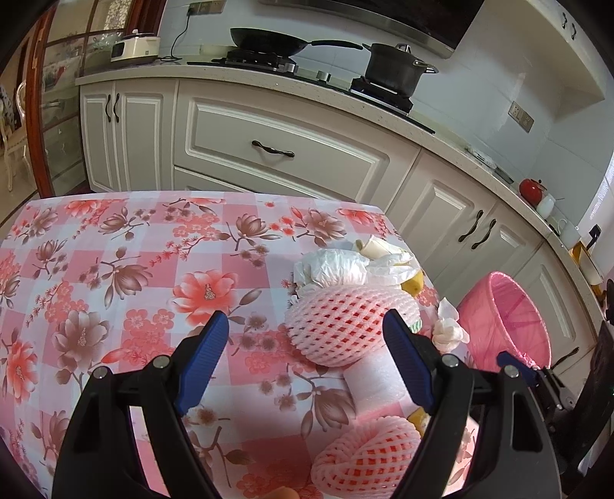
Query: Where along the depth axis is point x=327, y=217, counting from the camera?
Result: Roughly 42.4 centimetres.
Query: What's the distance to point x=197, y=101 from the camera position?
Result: I'd say 55.3 centimetres.
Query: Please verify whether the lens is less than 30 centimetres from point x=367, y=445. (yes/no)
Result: Yes
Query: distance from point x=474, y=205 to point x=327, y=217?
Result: 47.9 centimetres
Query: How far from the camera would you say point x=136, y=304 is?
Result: Roughly 20.6 centimetres.
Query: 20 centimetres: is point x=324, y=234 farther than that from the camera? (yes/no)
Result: Yes
